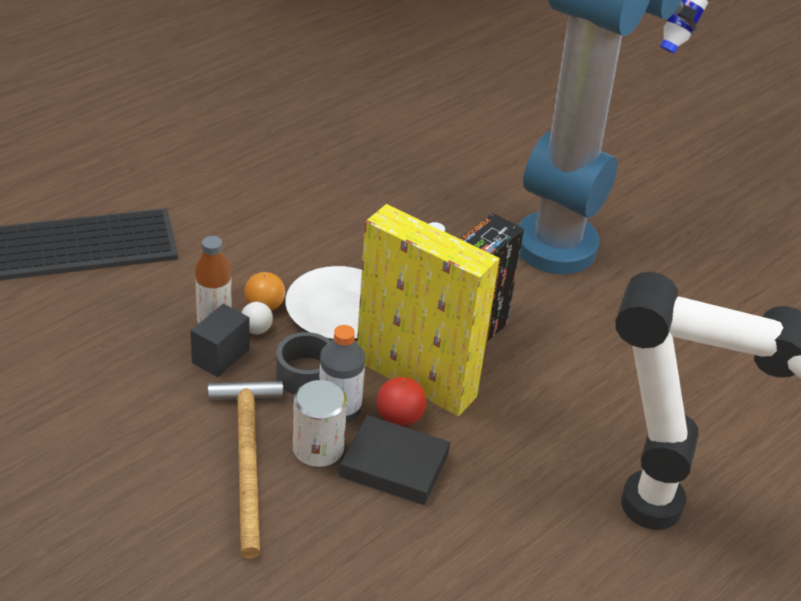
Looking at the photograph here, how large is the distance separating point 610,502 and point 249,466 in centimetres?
51.7

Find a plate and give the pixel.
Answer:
(325, 300)

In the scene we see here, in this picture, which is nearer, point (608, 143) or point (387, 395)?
point (387, 395)

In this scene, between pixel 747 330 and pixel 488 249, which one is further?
pixel 488 249

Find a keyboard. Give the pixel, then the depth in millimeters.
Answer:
[85,243], 2151 millimeters

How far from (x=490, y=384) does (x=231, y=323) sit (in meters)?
0.41

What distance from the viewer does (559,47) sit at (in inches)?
109.66

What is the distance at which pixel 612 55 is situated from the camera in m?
1.95

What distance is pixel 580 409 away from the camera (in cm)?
197.0

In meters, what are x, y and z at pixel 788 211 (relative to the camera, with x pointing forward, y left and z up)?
(2.395, -0.725, 0.166)

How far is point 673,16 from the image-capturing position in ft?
7.55

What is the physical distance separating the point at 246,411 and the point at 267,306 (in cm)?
22.9

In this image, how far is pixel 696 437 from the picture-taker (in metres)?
1.75

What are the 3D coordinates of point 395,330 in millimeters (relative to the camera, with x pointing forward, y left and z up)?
(1918, 8, -45)

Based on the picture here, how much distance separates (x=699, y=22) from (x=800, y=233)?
2.511 feet

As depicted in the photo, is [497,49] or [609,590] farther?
[497,49]

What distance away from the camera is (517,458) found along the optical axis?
188.6cm

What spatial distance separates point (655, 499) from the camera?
1.79 metres

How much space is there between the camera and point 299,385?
1.93 m
